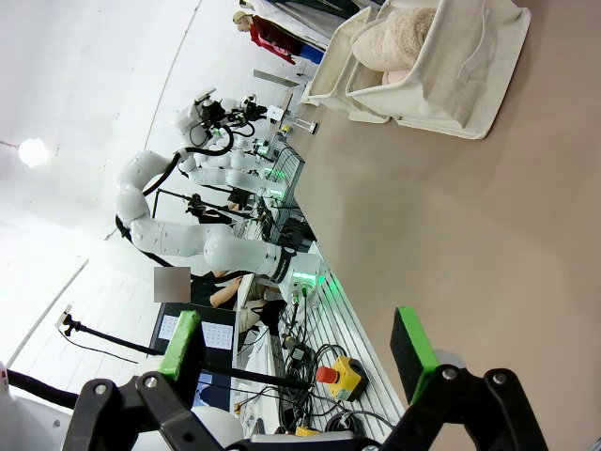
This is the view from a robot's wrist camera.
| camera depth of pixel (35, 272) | 3.06 meters |
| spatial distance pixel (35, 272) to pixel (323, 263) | 3.70 meters |
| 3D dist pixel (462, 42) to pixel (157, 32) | 4.79 meters |
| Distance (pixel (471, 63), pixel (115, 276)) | 4.38 meters |
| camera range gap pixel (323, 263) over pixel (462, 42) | 0.81 meters |
